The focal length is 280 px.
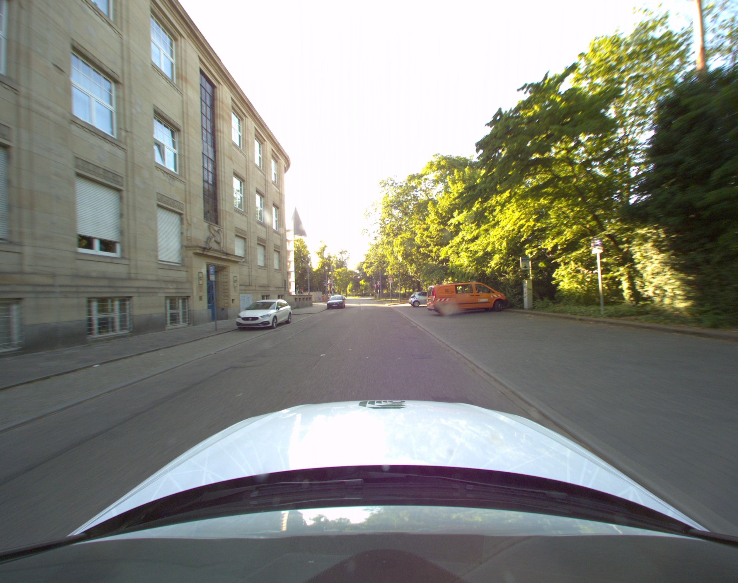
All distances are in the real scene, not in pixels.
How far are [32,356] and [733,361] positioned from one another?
1605cm

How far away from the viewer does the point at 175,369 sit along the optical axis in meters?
6.95

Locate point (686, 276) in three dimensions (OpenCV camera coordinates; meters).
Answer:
(9.44, -0.45, 8.13)

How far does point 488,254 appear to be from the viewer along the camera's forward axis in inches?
790

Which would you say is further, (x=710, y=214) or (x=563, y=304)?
(x=563, y=304)

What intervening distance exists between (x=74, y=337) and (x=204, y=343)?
12.0ft

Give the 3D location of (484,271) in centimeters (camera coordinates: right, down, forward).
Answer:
(881, -153, 2135)

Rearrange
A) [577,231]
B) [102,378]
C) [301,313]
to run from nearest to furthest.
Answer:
[102,378]
[577,231]
[301,313]

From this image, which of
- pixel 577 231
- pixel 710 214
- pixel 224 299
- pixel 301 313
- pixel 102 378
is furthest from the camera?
pixel 301 313

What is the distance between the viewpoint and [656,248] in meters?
8.42

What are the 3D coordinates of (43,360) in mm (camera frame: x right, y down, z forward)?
(-8367, 1757, 7603)

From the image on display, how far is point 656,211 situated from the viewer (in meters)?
7.72

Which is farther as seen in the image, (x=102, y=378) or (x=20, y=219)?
(x=20, y=219)

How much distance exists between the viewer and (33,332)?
8328 millimetres

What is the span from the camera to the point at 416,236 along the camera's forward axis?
98.3ft

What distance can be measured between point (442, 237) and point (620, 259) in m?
15.4

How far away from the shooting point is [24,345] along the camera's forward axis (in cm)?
823

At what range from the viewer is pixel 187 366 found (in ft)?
22.9

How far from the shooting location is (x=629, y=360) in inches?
205

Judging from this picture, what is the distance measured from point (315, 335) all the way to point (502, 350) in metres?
6.99

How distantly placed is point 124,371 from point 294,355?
12.4 feet

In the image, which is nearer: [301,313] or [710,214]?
[710,214]

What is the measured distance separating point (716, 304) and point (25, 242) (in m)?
19.1
